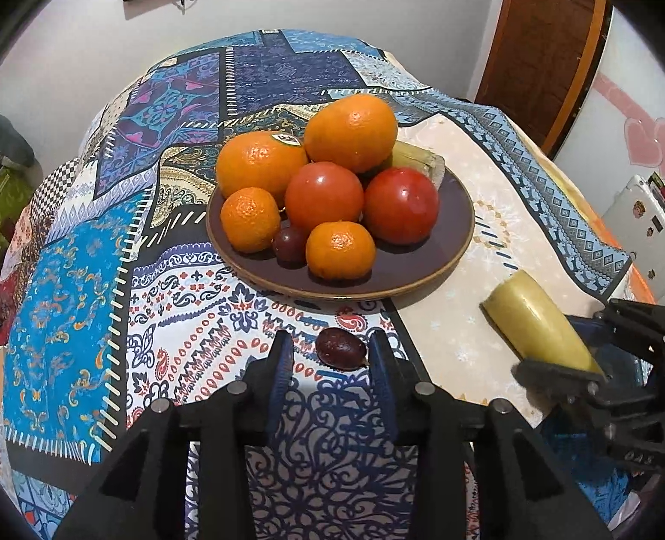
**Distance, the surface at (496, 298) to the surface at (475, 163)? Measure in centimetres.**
15.0

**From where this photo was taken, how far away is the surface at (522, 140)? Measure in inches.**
9.4

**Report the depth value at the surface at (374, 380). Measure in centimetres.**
10.6

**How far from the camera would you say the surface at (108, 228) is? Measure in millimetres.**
190

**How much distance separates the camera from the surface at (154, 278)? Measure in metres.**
0.148

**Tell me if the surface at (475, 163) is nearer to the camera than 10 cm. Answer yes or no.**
No.

